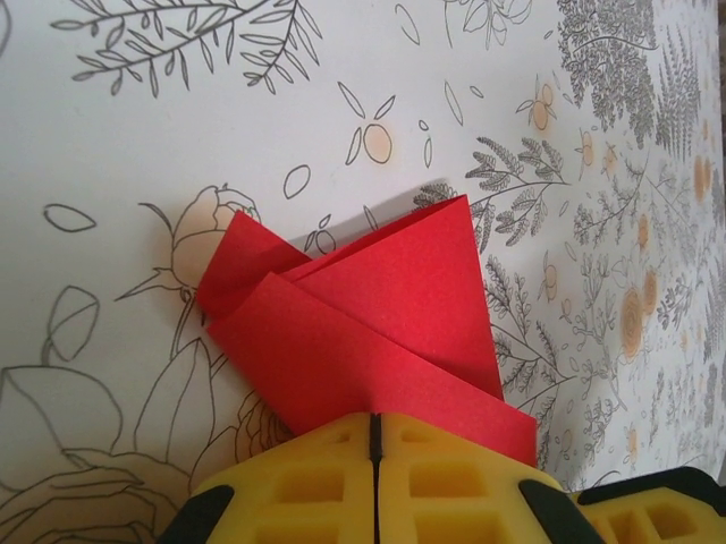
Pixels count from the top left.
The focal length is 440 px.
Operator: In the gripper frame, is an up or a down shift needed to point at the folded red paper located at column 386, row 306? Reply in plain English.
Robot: To aim directly at the folded red paper located at column 386, row 306, the end effector must shift, in its own frame, up.
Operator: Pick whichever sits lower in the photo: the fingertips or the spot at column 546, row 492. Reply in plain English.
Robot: The spot at column 546, row 492 is lower in the photo.
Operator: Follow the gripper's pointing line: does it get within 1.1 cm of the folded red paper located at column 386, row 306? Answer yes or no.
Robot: No
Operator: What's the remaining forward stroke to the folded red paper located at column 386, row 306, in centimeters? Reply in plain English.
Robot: The along-axis distance from the fingertips to the folded red paper located at column 386, row 306 works out to 1.5 cm.
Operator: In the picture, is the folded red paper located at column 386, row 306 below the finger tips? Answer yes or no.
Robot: No.
